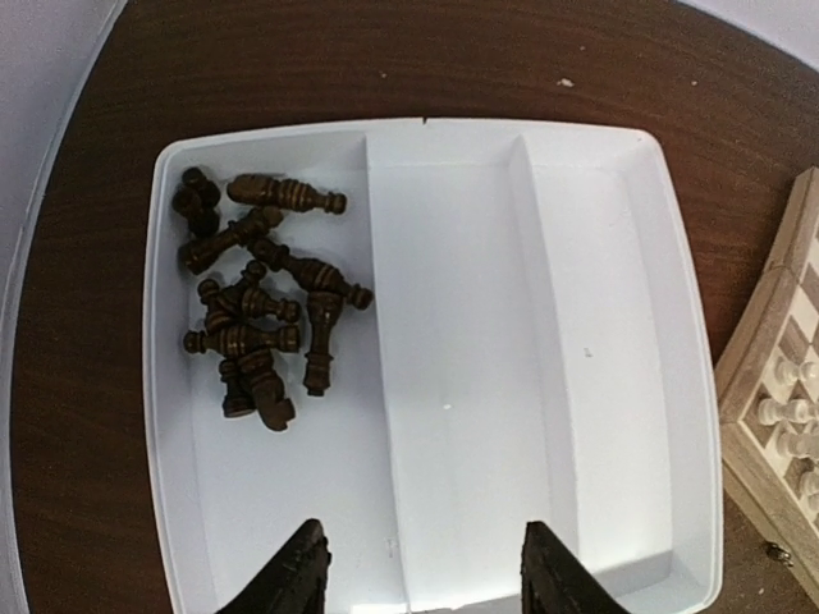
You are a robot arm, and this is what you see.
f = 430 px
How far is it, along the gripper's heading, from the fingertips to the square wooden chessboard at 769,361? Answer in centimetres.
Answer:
11.8 cm
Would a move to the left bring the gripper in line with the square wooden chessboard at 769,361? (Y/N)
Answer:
N
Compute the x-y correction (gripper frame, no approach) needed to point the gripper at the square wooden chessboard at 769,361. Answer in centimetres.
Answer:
21.5 cm right, 2.4 cm down
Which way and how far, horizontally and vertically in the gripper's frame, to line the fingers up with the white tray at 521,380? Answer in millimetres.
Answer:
48 mm right, 30 mm down
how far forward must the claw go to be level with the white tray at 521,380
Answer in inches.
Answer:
4.7 in
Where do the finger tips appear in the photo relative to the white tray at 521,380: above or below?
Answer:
below
